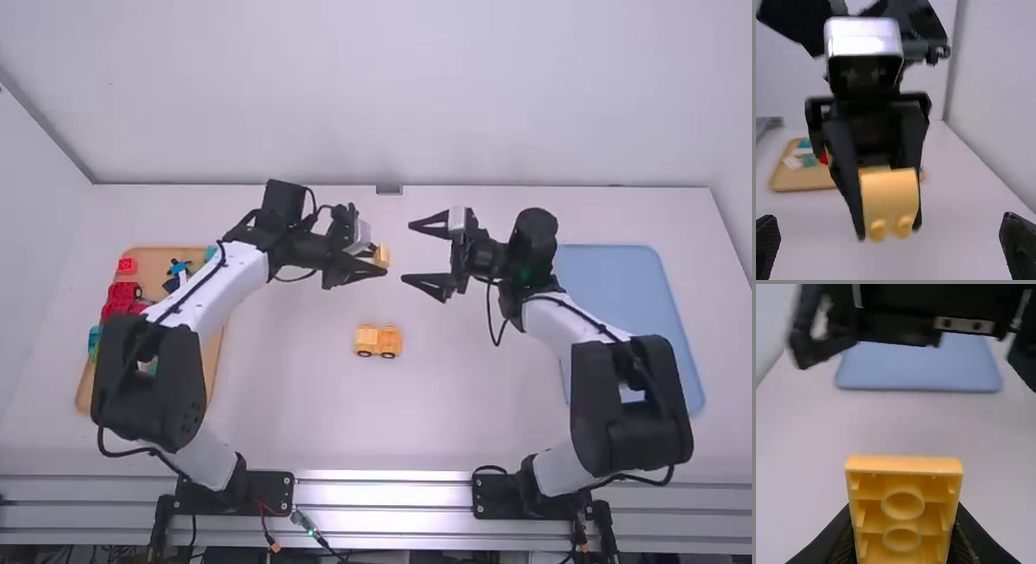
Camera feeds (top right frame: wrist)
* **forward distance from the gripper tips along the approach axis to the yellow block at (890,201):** 2.8 cm
